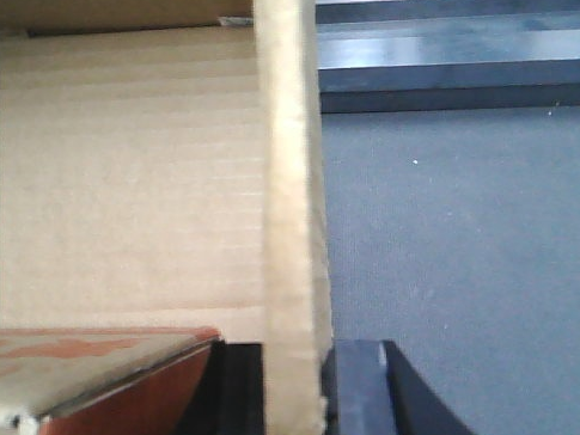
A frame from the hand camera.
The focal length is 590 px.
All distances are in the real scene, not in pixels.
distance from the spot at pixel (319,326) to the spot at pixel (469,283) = 54 centimeters
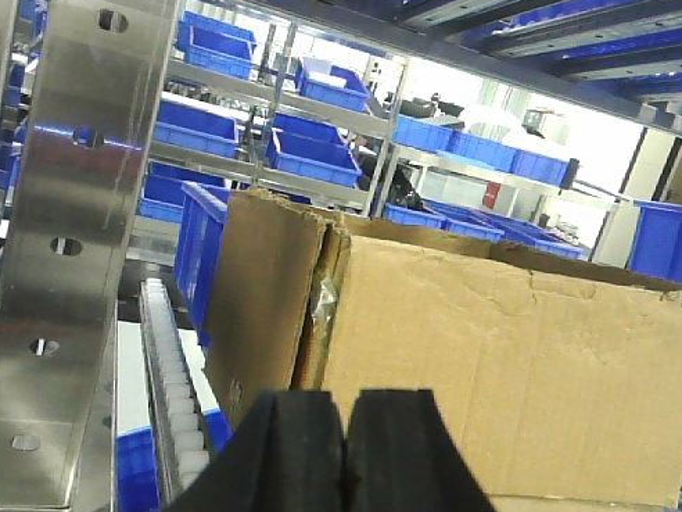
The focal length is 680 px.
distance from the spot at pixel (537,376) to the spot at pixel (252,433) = 39 centimeters
